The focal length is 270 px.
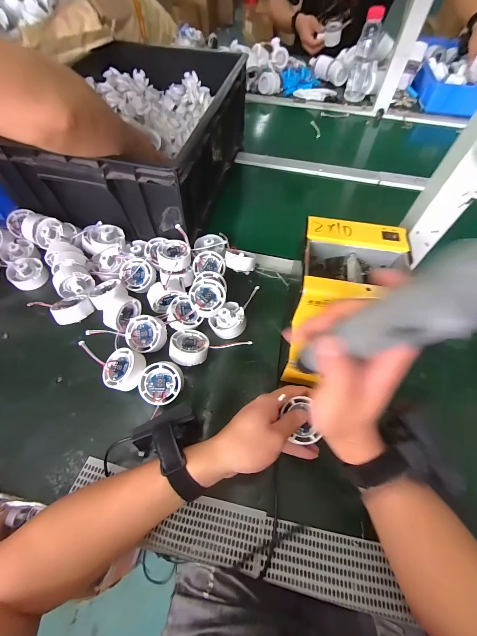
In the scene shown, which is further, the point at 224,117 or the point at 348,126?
the point at 348,126

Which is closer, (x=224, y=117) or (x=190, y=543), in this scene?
(x=190, y=543)

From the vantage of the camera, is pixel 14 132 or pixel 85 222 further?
pixel 85 222

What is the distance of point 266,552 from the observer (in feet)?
0.947

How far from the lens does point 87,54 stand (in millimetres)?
593

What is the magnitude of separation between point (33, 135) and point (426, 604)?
0.509 metres

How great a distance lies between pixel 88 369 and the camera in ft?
1.297

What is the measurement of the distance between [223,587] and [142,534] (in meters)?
0.238

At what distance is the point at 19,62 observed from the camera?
0.199 meters

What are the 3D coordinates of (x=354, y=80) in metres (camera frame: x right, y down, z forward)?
(0.357, -0.734, 0.839)

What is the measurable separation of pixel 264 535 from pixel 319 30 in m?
1.523

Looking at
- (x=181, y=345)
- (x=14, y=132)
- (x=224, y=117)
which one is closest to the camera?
(x=14, y=132)

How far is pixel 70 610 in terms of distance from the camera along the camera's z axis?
2.575ft

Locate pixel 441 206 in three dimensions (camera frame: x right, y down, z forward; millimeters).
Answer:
(245, -134, 328)

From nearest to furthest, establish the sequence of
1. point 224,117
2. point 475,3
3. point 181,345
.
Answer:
point 181,345 < point 224,117 < point 475,3

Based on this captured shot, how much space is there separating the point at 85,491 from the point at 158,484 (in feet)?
0.267

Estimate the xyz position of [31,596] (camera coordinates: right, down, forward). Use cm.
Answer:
(-17.5, 23.6, 23.0)

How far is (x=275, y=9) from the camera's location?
44.67 inches

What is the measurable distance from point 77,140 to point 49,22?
57.1 cm

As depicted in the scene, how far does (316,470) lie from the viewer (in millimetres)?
321

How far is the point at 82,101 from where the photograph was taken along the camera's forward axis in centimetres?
25.6

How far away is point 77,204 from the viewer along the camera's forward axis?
0.487m

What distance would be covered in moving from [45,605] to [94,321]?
327 mm
